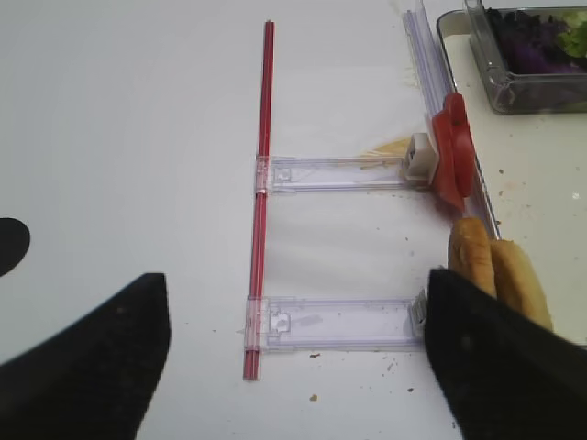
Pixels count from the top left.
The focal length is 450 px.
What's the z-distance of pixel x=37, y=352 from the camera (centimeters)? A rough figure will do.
Around 8 cm
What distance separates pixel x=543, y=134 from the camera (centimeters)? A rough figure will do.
Around 42 cm
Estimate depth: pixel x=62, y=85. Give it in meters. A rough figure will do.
Around 0.49 m
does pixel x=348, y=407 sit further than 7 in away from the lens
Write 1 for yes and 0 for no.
1
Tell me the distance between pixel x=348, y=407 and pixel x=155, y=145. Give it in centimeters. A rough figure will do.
Around 29 cm
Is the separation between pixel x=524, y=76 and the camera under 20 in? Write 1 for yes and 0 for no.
1
